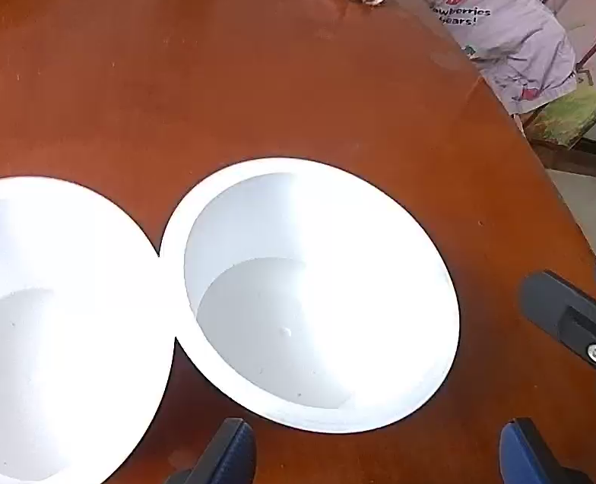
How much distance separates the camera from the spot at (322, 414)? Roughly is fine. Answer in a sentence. The spot at (322, 414) sits about 5 inches away.
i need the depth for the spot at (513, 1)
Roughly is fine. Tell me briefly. 40 inches from the camera.
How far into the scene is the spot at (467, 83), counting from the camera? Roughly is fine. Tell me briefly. Around 17 inches.
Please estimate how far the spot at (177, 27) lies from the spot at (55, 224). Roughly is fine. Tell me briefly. approx 9 inches
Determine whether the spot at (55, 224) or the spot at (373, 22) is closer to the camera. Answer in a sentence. That would be the spot at (55, 224).
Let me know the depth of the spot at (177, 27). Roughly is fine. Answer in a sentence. I'd estimate 13 inches.
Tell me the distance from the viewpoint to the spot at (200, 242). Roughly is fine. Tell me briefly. Roughly 6 inches from the viewpoint.
